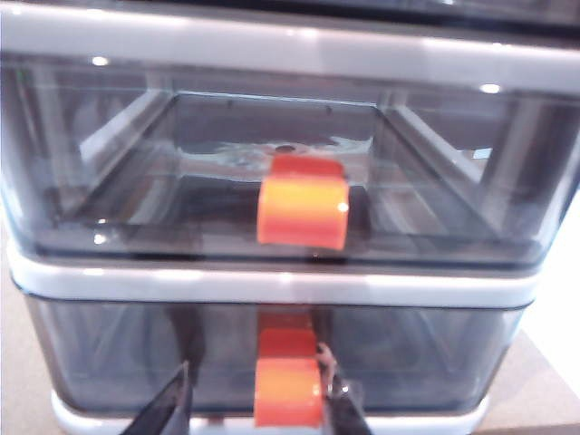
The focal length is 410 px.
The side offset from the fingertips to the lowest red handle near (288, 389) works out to 0.7 cm to the right.
